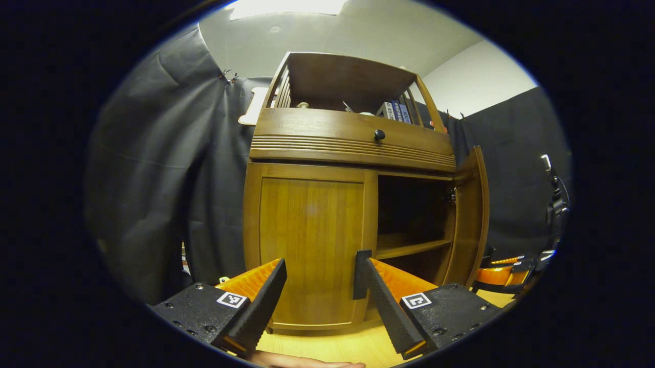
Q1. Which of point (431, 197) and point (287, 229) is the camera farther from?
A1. point (431, 197)

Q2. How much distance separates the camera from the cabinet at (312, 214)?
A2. 11.5 in

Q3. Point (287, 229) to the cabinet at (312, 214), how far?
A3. 2.2 in

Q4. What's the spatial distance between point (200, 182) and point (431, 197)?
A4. 35.7 in

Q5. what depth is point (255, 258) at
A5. 10.1 in

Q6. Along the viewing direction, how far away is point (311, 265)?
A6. 10.9 in

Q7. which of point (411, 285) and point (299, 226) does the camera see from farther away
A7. point (299, 226)

